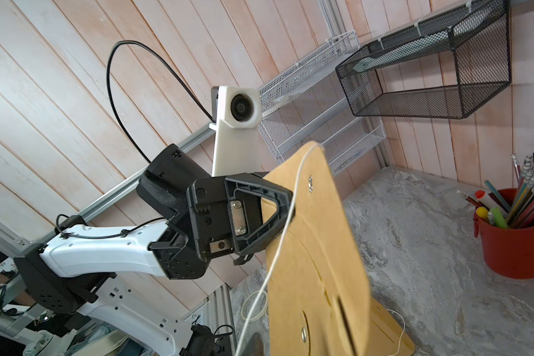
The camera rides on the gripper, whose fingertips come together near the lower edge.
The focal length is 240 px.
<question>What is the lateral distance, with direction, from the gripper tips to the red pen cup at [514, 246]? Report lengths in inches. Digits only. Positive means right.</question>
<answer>+13.3</answer>
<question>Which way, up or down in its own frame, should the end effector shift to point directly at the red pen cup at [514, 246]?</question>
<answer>down</answer>
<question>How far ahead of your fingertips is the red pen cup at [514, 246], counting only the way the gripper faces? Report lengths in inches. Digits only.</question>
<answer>10.1</answer>
